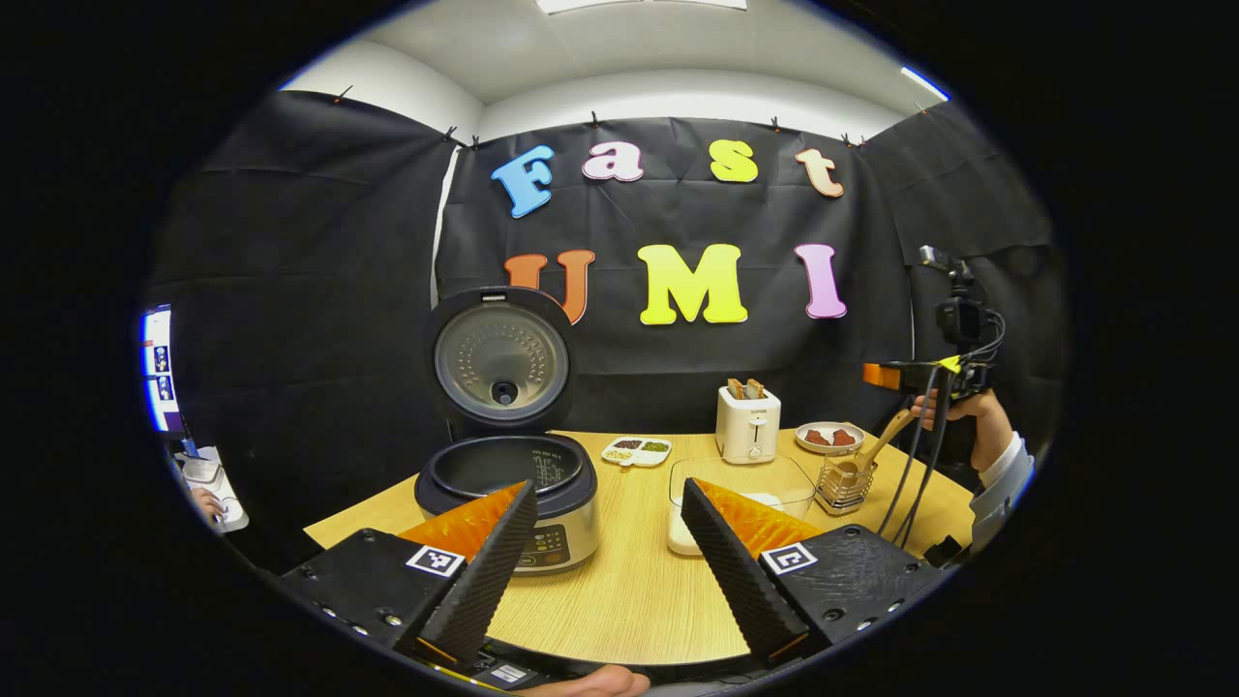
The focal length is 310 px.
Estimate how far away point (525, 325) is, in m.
0.401
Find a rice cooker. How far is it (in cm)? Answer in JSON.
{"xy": [568, 513], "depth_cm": 26.7}
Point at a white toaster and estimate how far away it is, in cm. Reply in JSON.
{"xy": [747, 423], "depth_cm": 56.8}
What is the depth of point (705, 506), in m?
0.111
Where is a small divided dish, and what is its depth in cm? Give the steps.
Pixel: (636, 450)
Edges: (602, 450), (669, 454)
Apparent size = sqrt((669 - 602)^2 + (454 - 450)^2) = 67 px
Physical size: about 15.8 cm
Depth = focal length * physical size / apparent size = 310 * 15.8 / 67 = 73.1 cm
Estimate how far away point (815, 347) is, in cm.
82.7
